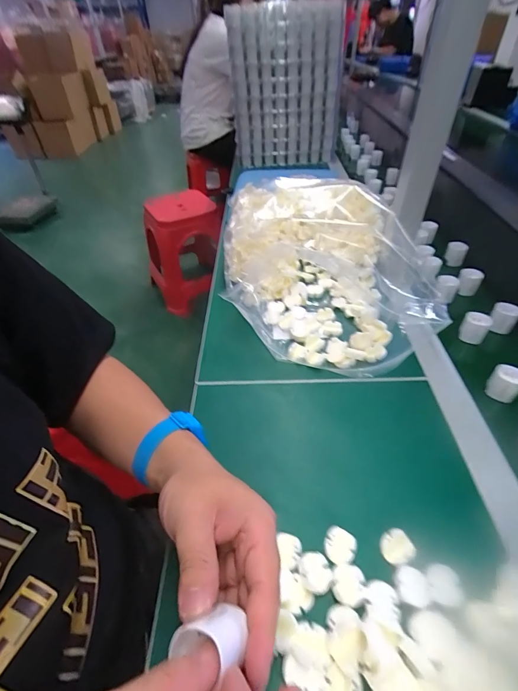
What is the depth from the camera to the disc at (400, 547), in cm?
29.2
